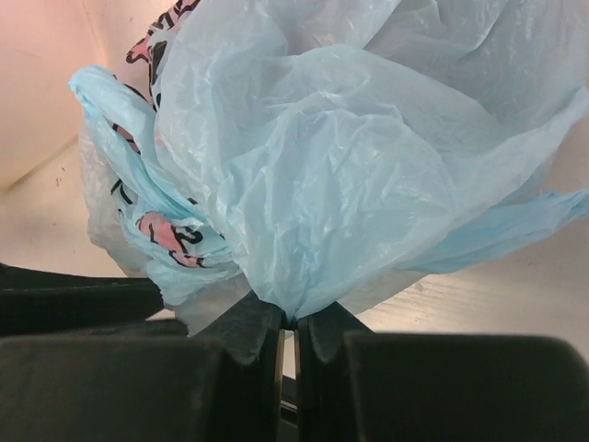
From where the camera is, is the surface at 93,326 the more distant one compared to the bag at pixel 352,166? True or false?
true
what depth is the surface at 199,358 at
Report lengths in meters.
Maybe 0.032 meters.
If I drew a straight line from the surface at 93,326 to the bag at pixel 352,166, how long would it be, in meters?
They're about 0.157 meters apart.
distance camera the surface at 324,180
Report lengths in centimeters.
The camera is 11.0 centimeters from the surface at 324,180.
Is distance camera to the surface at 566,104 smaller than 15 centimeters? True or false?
false
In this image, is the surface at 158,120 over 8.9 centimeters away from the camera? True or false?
true
